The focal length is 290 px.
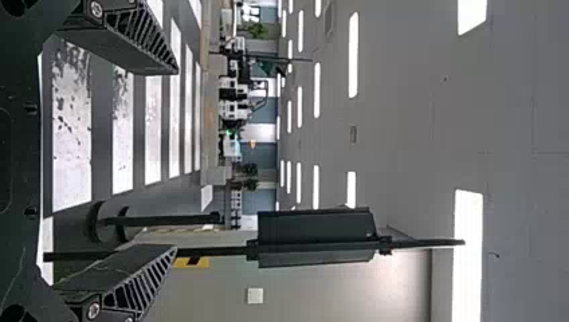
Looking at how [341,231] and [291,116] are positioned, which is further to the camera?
[291,116]

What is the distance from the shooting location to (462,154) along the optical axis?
216.7cm

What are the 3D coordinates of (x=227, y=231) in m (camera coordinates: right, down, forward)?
(-0.595, 0.742, 3.009)

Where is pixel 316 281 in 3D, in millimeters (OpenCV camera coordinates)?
(257, 1002, 2392)

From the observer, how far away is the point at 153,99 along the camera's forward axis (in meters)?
3.366

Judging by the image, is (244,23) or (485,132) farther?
(244,23)

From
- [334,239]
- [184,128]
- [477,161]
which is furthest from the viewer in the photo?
[184,128]

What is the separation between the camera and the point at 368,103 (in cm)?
398.1

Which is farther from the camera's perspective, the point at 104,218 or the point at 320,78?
the point at 320,78

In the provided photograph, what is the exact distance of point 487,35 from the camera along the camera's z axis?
1.927 metres

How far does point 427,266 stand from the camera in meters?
2.489

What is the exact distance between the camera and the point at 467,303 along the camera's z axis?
6.792ft

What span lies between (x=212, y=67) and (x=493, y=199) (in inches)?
241.23

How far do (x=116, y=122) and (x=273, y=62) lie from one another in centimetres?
536.9

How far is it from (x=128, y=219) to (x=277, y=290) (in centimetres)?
129.7

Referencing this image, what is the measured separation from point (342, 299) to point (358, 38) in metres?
3.646

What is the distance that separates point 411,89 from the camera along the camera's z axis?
9.451 ft

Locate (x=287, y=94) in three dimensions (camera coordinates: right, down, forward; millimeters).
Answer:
(117, -2577, 11439)

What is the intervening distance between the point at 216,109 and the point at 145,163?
14.595ft

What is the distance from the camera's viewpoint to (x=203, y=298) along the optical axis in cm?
230.4

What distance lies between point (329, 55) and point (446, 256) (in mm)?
4802

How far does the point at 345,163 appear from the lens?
16.103 ft

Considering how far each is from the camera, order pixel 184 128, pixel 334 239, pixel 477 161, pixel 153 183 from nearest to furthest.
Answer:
pixel 334 239 < pixel 477 161 < pixel 153 183 < pixel 184 128
